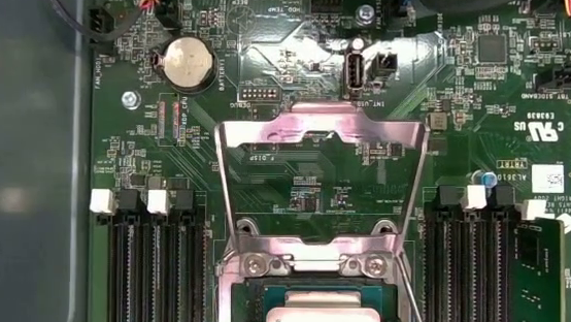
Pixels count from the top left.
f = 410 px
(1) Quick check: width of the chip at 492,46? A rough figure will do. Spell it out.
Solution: Twelve millimetres
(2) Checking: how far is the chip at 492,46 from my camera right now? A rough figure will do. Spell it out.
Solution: One hundred sixty-six millimetres
